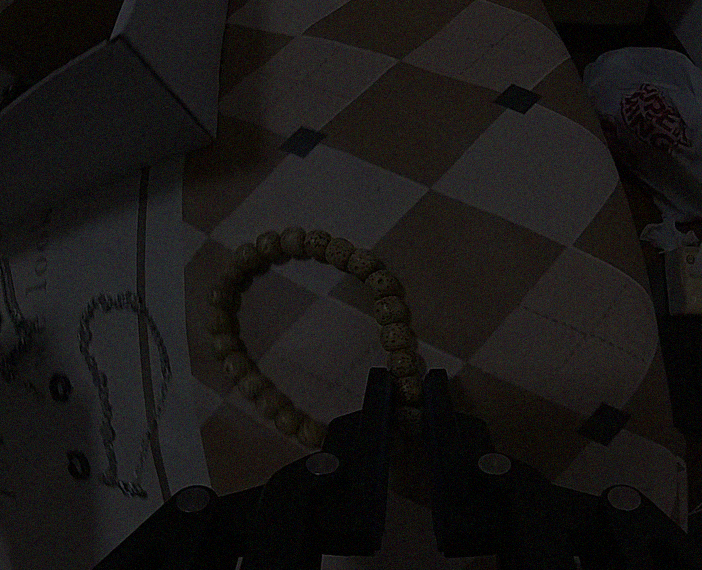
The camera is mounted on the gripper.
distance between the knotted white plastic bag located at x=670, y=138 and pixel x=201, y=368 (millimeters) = 542
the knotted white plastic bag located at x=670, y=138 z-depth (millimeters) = 383
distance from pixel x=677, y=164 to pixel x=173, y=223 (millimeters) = 564
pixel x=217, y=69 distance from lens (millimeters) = 169
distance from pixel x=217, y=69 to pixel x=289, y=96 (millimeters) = 43
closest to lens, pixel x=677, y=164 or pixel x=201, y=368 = pixel x=201, y=368
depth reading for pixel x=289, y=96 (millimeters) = 161
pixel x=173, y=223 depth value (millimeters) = 160
